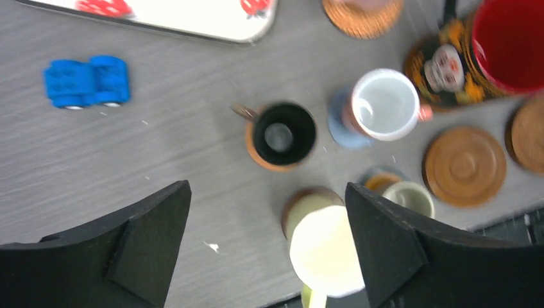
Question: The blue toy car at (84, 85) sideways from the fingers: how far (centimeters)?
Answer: 22.0 centimeters to the left.

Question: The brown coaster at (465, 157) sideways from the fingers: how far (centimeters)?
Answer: 26.2 centimeters to the right.

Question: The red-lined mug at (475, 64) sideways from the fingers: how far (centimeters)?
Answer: 19.1 centimeters to the right.

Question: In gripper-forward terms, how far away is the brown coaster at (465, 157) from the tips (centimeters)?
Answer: 15.0 centimeters.

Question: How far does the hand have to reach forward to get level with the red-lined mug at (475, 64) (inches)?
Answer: 5.7 inches.

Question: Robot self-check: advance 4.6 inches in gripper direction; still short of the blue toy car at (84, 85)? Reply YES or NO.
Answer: YES.

